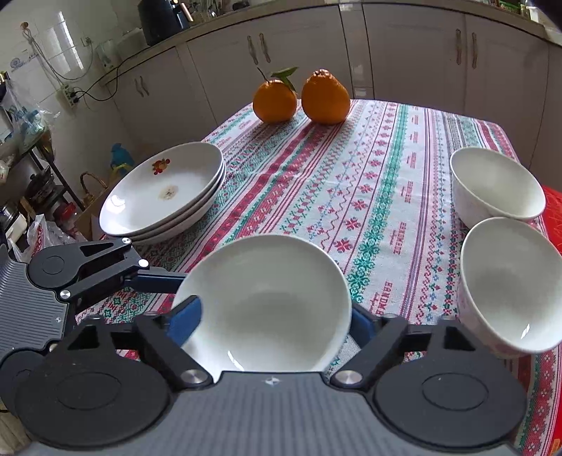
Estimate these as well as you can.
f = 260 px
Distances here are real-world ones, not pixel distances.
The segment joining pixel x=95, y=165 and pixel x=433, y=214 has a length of 74.5 inches.
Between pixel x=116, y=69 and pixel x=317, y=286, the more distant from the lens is pixel x=116, y=69.
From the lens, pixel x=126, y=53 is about 44.4 inches away.
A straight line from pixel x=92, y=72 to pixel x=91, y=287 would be 76.0 inches long.
